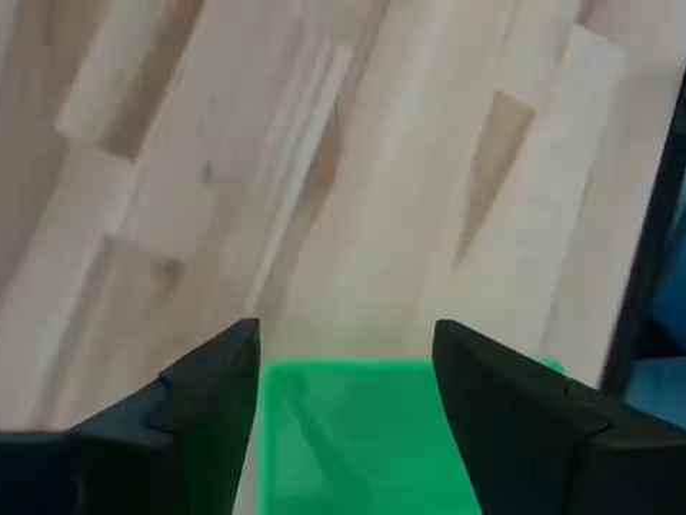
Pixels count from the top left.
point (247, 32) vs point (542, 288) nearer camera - Point (247, 32)
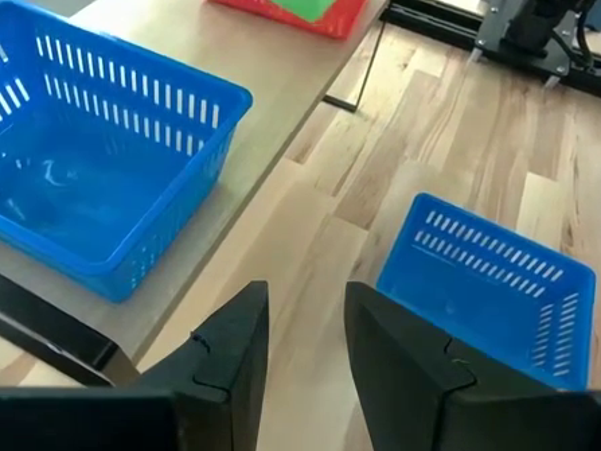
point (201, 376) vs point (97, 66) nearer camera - Point (201, 376)
